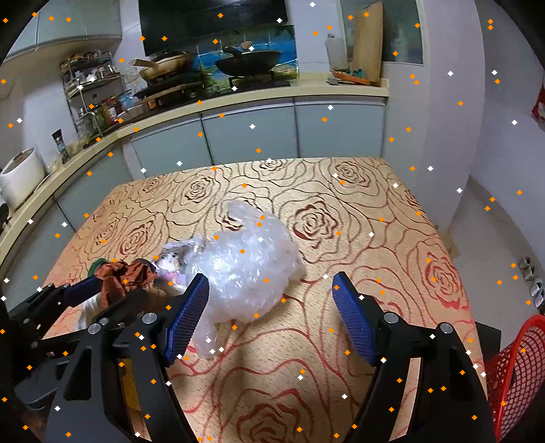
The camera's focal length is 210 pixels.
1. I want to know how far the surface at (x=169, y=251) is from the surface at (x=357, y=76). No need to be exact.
~97 centimetres
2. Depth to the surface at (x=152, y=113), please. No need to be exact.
~80 centimetres
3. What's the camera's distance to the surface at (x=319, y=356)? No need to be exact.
~14 centimetres
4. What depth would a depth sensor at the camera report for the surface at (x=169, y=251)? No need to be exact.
~20 centimetres
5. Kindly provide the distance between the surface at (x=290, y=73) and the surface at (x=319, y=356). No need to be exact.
~133 centimetres
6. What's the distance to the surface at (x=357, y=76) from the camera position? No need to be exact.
~70 centimetres
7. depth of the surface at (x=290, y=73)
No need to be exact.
~101 centimetres
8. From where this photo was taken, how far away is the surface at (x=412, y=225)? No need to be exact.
~22 centimetres
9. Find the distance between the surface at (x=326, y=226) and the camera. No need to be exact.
~24 centimetres
